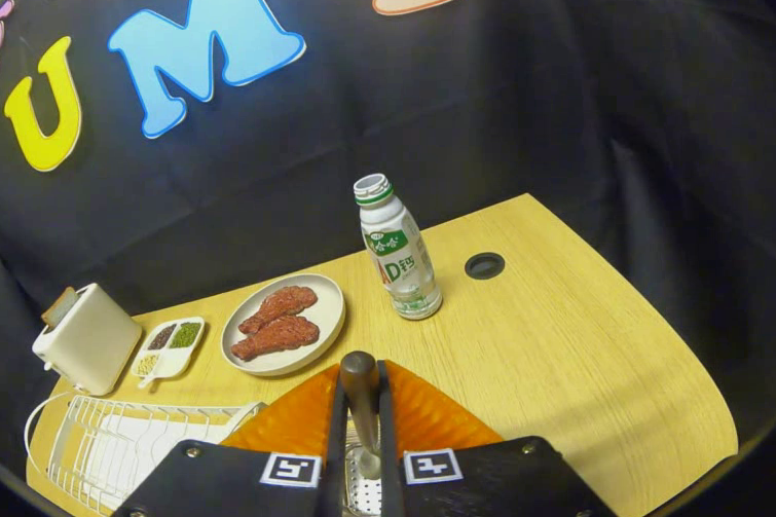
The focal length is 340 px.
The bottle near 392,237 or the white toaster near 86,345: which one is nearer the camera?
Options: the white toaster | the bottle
the bottle
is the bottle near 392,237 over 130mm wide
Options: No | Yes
No
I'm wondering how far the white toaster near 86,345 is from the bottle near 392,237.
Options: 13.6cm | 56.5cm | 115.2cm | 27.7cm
56.5cm
